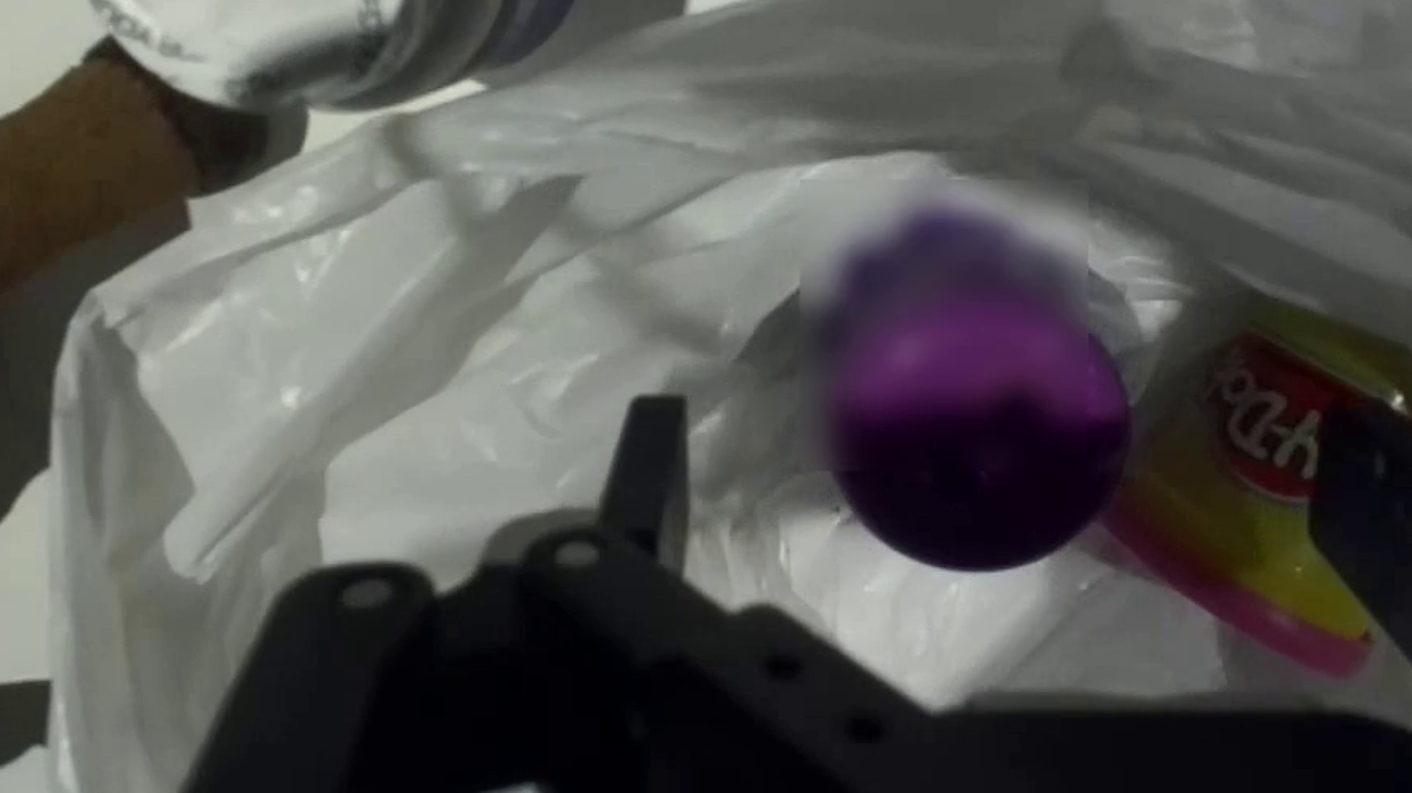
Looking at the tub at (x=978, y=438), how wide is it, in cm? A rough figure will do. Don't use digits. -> four centimetres
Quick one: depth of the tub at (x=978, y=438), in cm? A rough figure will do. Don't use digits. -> seventeen centimetres
